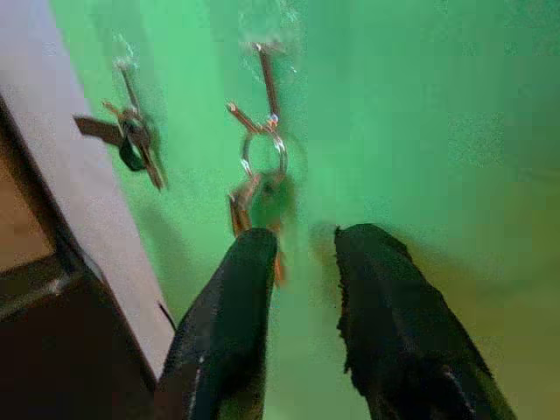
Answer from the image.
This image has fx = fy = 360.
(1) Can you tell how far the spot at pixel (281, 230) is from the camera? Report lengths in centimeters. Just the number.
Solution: 12.6
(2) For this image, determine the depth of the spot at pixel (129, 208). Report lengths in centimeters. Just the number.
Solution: 27.8
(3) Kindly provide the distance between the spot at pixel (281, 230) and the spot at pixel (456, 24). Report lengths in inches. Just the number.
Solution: 3.2
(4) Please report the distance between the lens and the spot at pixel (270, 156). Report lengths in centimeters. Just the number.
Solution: 11.3
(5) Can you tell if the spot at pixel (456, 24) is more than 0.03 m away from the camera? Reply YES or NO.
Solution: YES.
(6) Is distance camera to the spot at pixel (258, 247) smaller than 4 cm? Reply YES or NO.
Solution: NO.
